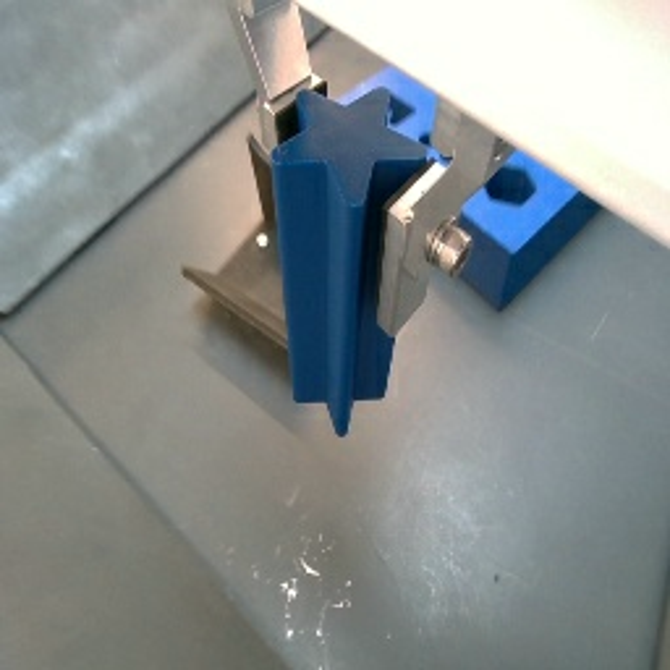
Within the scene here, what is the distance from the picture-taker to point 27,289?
0.40 metres

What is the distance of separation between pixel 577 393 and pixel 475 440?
8.1cm

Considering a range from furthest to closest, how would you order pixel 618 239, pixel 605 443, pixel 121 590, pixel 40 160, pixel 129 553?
pixel 40 160
pixel 618 239
pixel 605 443
pixel 129 553
pixel 121 590

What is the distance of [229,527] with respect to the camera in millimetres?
274

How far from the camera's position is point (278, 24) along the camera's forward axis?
0.13m

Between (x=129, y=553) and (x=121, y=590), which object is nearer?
(x=121, y=590)

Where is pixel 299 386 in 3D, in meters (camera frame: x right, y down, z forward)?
(-0.012, 0.017, 0.177)

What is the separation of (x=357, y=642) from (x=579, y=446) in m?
0.18

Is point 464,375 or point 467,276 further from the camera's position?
point 467,276

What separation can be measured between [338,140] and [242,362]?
0.796 ft

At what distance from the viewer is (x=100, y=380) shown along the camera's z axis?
0.34m

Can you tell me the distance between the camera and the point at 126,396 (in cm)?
33.5

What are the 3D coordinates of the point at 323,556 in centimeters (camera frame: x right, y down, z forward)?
(-0.3, 10.6, 25.9)

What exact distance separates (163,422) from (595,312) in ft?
1.15

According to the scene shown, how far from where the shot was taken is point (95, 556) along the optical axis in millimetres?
231

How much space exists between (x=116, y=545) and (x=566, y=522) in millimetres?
276

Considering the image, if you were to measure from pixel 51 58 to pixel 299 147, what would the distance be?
467 millimetres

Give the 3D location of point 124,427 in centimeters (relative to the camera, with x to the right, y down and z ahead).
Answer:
(-16.0, 5.5, 32.0)

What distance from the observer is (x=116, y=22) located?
0.47 m

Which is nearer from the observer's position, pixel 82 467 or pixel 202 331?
pixel 82 467

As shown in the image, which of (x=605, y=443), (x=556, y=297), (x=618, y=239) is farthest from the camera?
(x=618, y=239)

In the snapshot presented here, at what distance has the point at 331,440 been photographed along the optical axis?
0.30 meters

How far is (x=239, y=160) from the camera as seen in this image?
1.572ft
